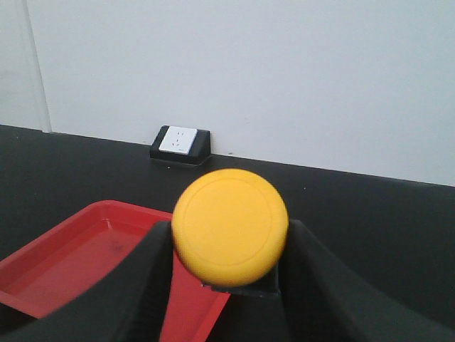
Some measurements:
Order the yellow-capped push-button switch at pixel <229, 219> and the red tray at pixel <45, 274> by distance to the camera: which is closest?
the yellow-capped push-button switch
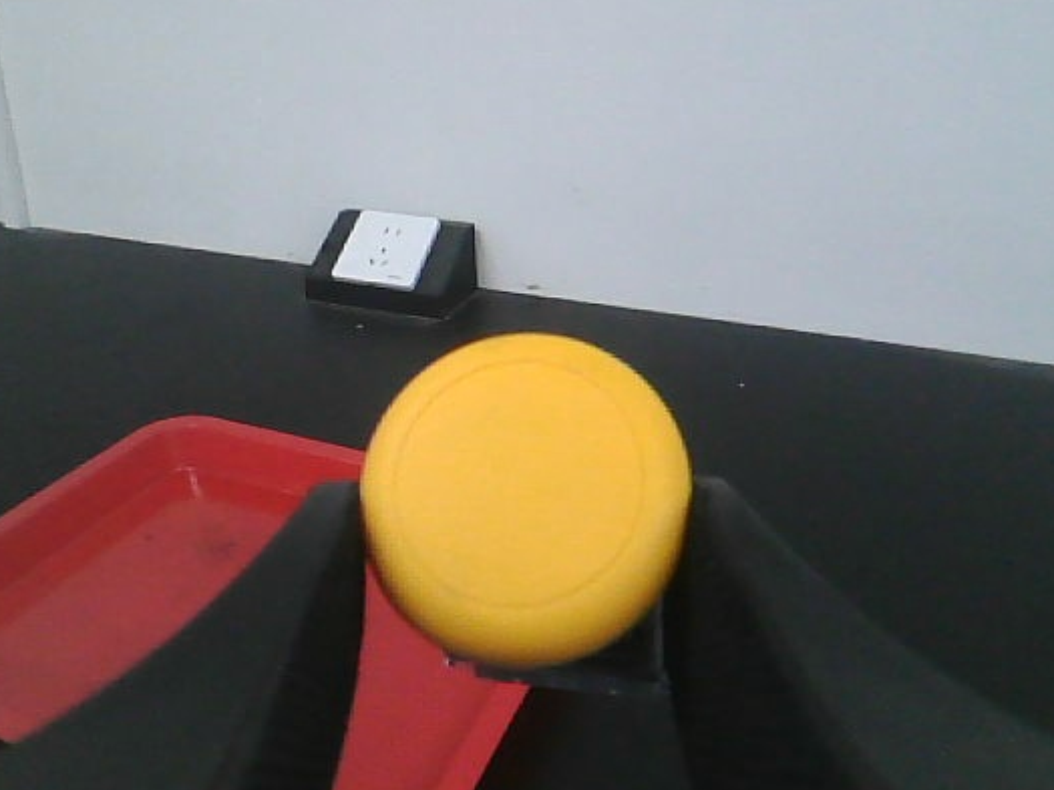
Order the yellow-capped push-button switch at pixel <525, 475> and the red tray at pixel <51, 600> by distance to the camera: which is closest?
the yellow-capped push-button switch
